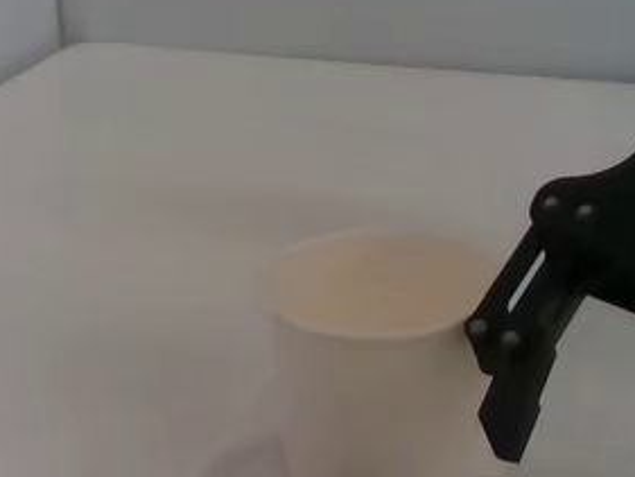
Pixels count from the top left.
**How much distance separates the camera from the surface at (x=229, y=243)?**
The distance between the lens and the surface at (x=229, y=243) is 621 millimetres.

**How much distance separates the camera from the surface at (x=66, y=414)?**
The distance between the lens and the surface at (x=66, y=414) is 481 millimetres.

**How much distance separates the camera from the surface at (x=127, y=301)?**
The distance between the lens and the surface at (x=127, y=301) is 564 millimetres.

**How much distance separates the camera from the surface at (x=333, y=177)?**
The distance between the lens and the surface at (x=333, y=177) is 696 millimetres.

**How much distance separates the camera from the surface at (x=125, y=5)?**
The distance between the lens and the surface at (x=125, y=5) is 898 millimetres.

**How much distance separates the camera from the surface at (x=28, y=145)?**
The distance between the lens and the surface at (x=28, y=145) is 735 millimetres.

